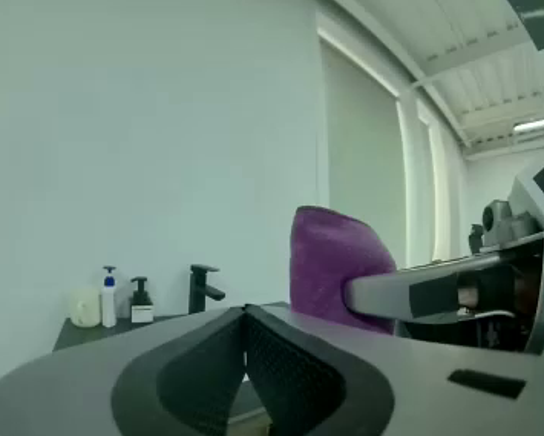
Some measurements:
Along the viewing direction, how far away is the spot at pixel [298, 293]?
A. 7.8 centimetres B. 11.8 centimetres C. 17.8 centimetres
C. 17.8 centimetres
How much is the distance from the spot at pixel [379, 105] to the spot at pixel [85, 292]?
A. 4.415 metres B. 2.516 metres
B. 2.516 metres
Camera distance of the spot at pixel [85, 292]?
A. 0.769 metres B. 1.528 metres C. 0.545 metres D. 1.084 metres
C. 0.545 metres
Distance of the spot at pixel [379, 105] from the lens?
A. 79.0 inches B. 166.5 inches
A. 79.0 inches
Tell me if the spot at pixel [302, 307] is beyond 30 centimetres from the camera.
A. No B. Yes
A. No
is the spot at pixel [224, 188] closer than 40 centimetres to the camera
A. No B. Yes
A. No
